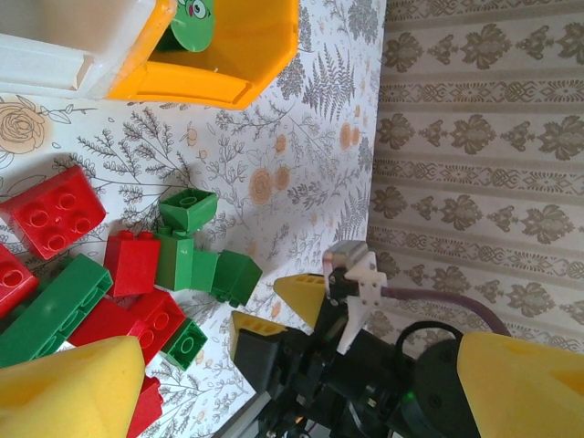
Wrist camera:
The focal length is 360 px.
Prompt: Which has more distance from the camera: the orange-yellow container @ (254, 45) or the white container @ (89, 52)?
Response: the orange-yellow container

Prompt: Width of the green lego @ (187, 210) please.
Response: 4 cm

